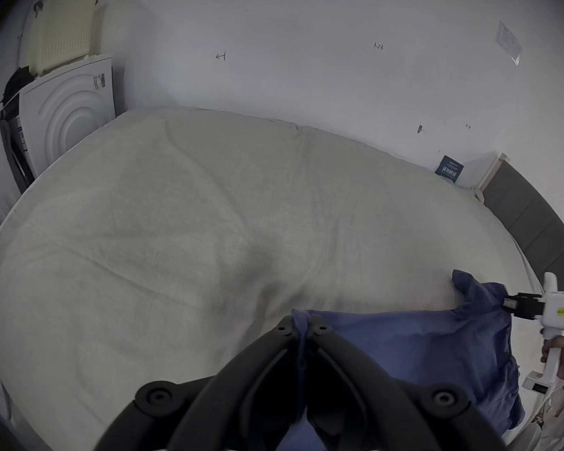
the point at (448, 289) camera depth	31 cm
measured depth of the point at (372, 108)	74 cm
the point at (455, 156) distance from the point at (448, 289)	93 cm
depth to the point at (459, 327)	23 cm
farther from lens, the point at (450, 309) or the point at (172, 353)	the point at (450, 309)
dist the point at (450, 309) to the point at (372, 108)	84 cm
